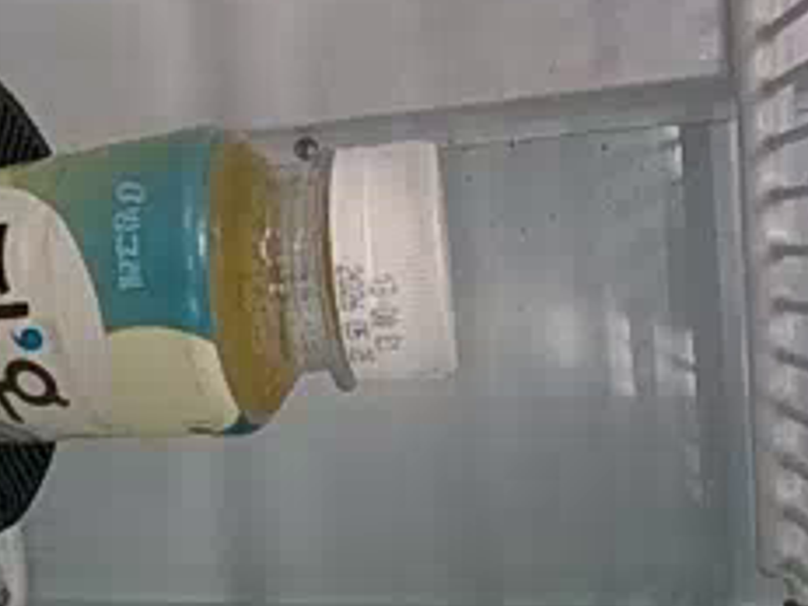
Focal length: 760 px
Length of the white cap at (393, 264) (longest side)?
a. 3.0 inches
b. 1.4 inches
b
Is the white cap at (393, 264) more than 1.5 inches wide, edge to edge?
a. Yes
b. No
b
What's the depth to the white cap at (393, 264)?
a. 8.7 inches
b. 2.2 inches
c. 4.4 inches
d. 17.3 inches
c
